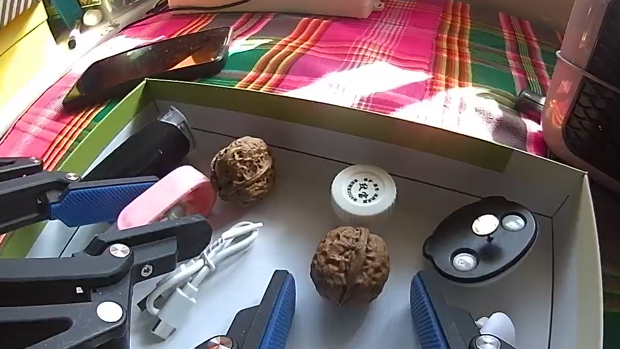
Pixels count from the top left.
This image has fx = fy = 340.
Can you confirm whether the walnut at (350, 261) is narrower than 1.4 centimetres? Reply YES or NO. NO
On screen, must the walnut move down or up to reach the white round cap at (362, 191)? up
